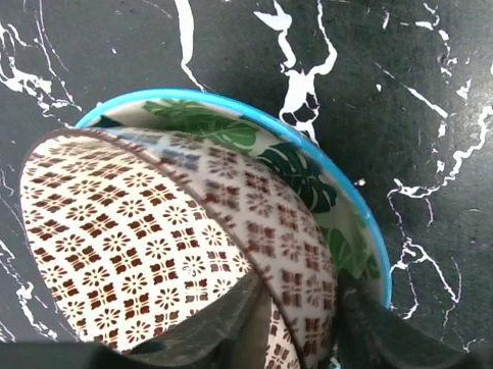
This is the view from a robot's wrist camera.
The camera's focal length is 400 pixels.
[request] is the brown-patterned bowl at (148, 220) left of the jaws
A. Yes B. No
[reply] A. Yes
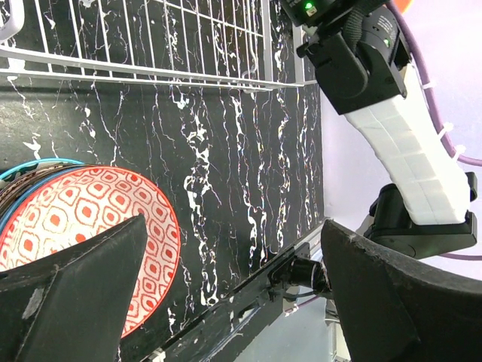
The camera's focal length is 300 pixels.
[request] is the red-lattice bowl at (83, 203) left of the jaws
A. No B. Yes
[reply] B. Yes
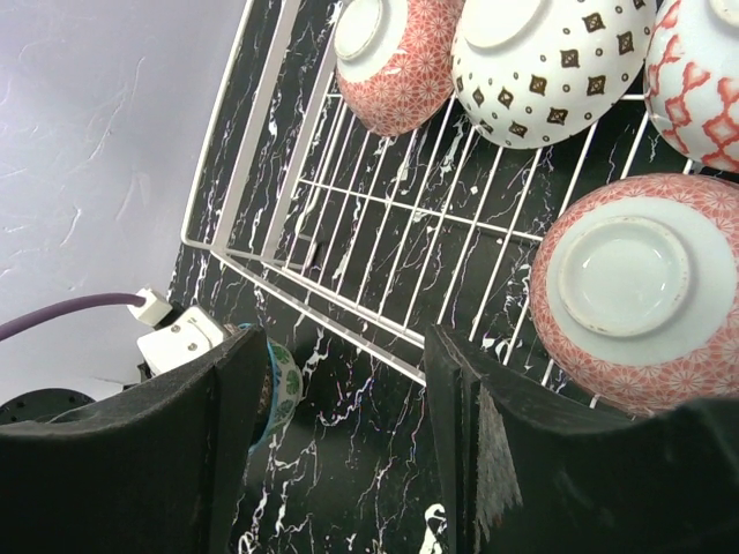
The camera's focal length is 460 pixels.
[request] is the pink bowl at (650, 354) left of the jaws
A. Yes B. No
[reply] B. No
